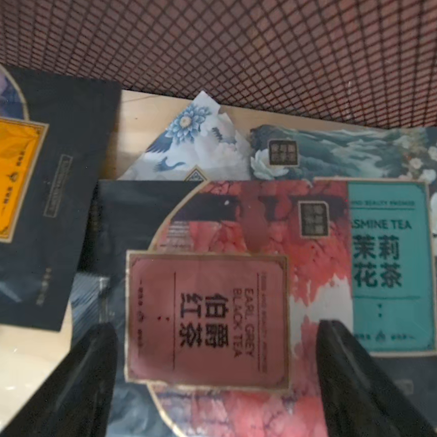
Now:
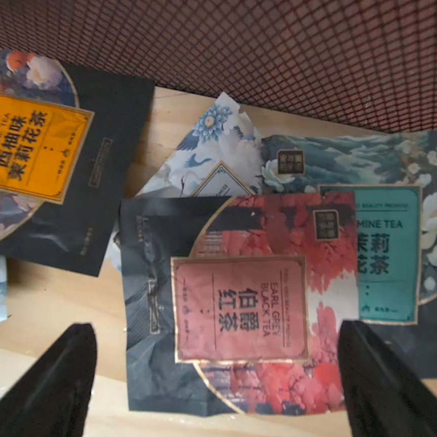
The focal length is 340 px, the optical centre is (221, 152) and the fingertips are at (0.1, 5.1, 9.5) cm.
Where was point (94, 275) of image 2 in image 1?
[56, 329]
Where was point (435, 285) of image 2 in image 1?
out of view
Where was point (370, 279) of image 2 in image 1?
[381, 294]
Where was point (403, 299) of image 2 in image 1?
[421, 321]
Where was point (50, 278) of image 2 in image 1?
out of view
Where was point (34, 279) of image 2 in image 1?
out of view
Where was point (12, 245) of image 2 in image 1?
out of view
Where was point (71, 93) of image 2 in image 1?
[18, 102]
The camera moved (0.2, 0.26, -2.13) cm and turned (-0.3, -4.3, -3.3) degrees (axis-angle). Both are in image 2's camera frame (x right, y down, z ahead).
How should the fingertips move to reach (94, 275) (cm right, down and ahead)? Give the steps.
Match in image 1: (56, 329)
Lens distortion: small
Corrected for the turn = (56, 329) rotated by (0.3, 4.3, 3.3) degrees = (77, 312)
Shift in y = 312 − 275 = 37 px
Pixels from centre = 312 − 152 = 160 px
Depth = (focal length × move down − pixels from centre × move ahead) / shift = (340 × 0.26 − 160 × (-2.13)) / 37 = (88.4 − (-340.8)) / 37 = 429.2 / 37 = 11.6 cm
Right of the camera ≈ -4.3 cm
Down from the camera ≈ 3.9 cm
Offset = (right, down, depth) − fingertips = (-4.3, 3.9, 11.6) − (0.1, 5.1, 9.5) = (-4.4, -1.2, 2.1) cm
Between the fingers? no
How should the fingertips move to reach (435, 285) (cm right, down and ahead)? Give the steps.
Match in image 1: out of view, so can't triangulate
Estimated depth ≈ 12.9 cm
Right of the camera ≈ 8.2 cm
Down from the camera ≈ 4.7 cm
Offset = (right, down, depth) − fingertips = (8.2, 4.7, 12.9) − (0.1, 5.1, 9.5) = (8.1, -0.4, 3.4) cm
Between the fingers? no
